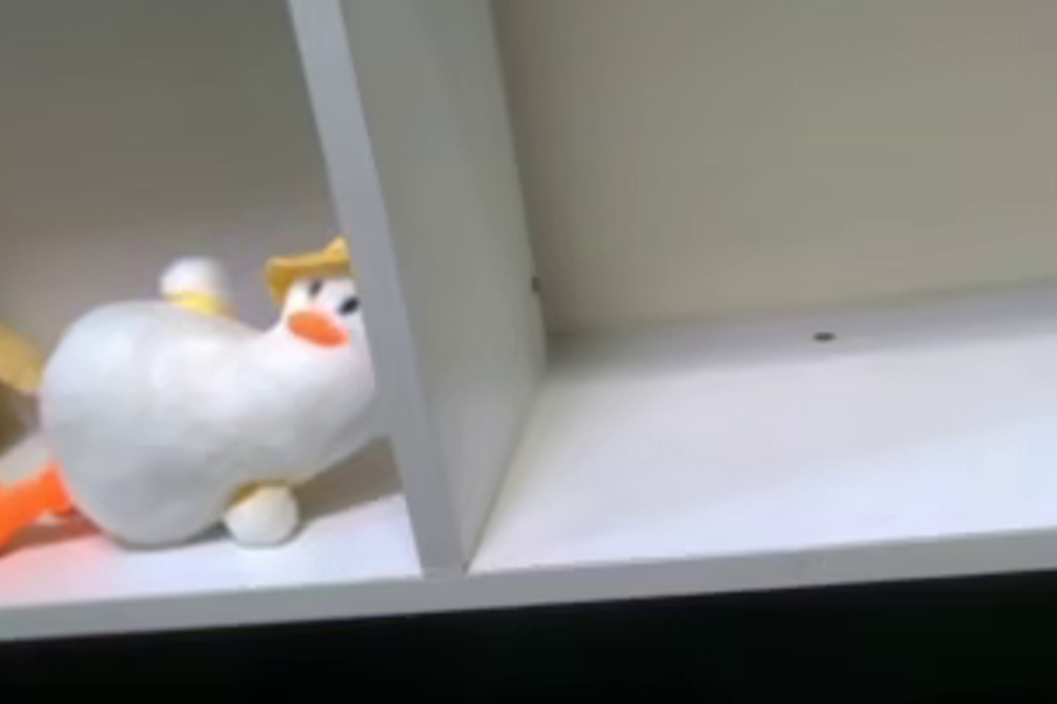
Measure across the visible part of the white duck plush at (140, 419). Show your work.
True size ≈ 7.5 cm
Endpoints: (127, 303), (155, 543)
Size in the image = sqrt((155 - 127)^2 + (543 - 303)^2) = 242 px
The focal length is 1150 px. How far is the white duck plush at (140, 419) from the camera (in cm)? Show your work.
Distance = focal length * true size / size in the image = 1150 * 7.5 / 242 = 35.6 cm
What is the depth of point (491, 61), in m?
0.428
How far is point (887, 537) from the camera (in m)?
0.305
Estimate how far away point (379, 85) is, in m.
0.279
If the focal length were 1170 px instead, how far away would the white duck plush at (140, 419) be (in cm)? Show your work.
Distance = focal length * true size / size in the image = 1170 * 7.5 / 242 = 36.3 cm
